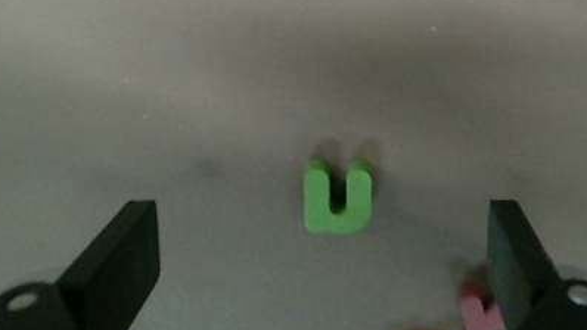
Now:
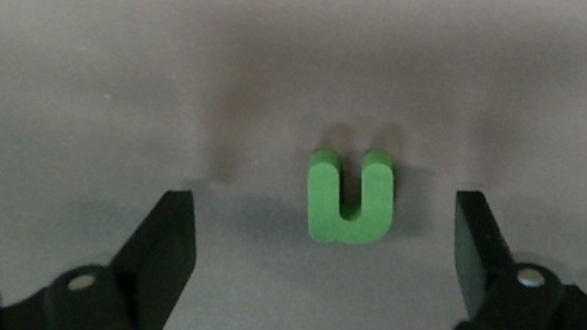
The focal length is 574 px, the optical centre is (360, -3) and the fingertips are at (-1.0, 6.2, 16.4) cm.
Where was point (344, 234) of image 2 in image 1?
[333, 225]
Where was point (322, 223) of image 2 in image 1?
[315, 214]
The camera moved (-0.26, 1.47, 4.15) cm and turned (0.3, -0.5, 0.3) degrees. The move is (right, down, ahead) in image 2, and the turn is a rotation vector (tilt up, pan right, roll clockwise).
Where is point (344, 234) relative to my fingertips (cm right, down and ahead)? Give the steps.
In image 1: (333, 225)
Lens distortion: small
With the camera's turn undone = (333, 225) rotated by (-0.3, 0.5, -0.3) degrees = (339, 229)
Parallax in x = 339 - 344 = -5 px, too small to triangulate
Depth ≈ 15.6 cm
Right of the camera = (x - centre x) * depth / focal length = (344 - 360) * 15.6 / 574 = -0.4 cm
Down from the camera = (y - centre y) * depth / focal length = (234 - (-3)) * 15.6 / 574 = 6.4 cm
Offset = (right, down, depth) - fingertips = (-0.4, 6.4, 15.6) - (-1.0, 6.2, 16.4) = (0.6, 0.2, -0.8) cm
Between the fingers? yes
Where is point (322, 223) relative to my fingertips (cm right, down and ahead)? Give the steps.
In image 1: (315, 214)
Lens distortion: small
With the camera's turn undone = (315, 214) rotated by (-0.3, 0.5, -0.3) degrees = (321, 218)
Parallax in y = 218 - 223 = -5 px, too small to triangulate
Depth ≈ 15.5 cm
Right of the camera = (x - centre x) * depth / focal length = (322 - 360) * 15.5 / 574 = -1.0 cm
Down from the camera = (y - centre y) * depth / focal length = (223 - (-3)) * 15.5 / 574 = 6.1 cm
Offset = (right, down, depth) - fingertips = (-1.0, 6.1, 15.5) - (-1.0, 6.2, 16.4) = (0.0, -0.1, -0.9) cm
Between the fingers? yes
